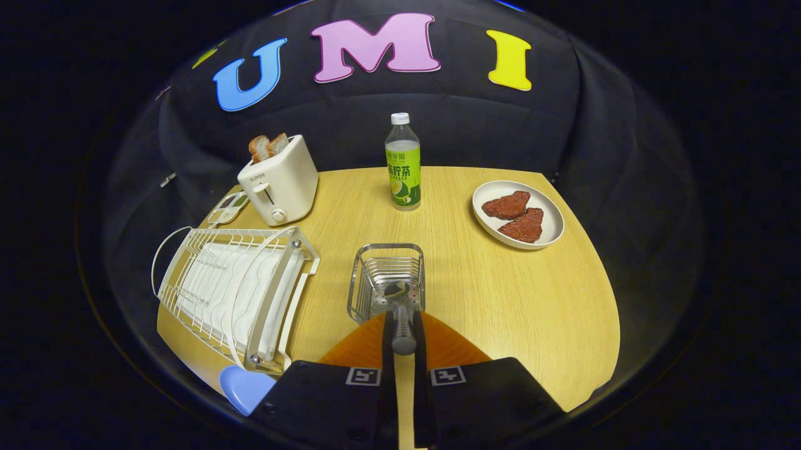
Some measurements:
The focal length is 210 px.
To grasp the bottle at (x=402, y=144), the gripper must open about 55 millimetres.
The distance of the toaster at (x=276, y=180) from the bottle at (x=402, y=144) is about 242 millimetres.
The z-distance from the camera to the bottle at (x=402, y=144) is 307 millimetres.
